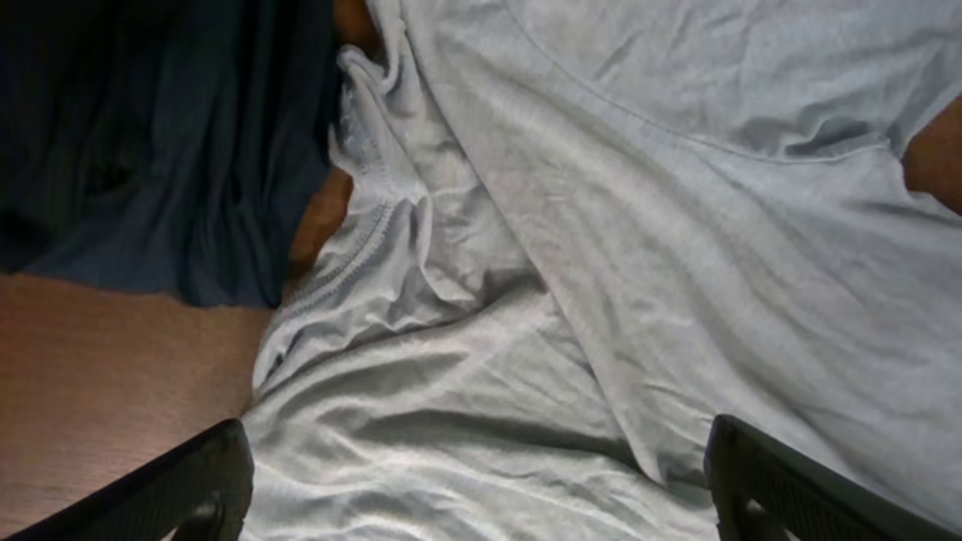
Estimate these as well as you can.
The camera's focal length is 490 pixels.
remaining end effector advance to the dark garment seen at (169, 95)? Reply in plain English. Answer: Roughly 11.3 centimetres.
sideways move needed to align with the dark garment? Reply in plain English. Answer: It's 11.2 centimetres left.
In the wrist-mounted camera's picture, how far above or below the tool's aim does the dark garment appear? Reply in plain English. Answer: Shift 5.3 centimetres up to line up.
